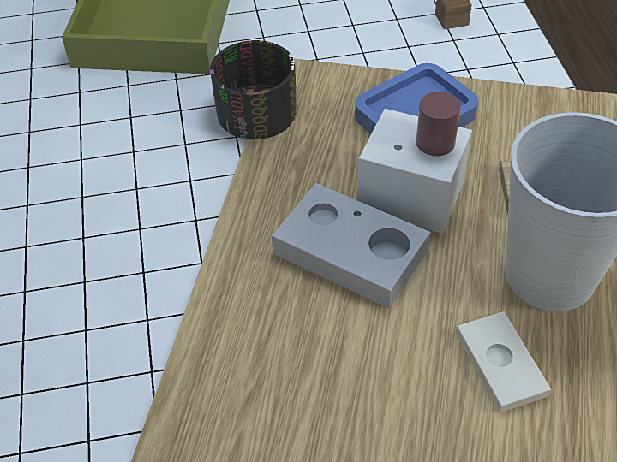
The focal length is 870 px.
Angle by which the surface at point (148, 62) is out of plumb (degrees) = 0
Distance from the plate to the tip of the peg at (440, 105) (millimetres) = 35
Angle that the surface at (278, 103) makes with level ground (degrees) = 90
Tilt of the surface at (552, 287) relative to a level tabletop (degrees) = 83
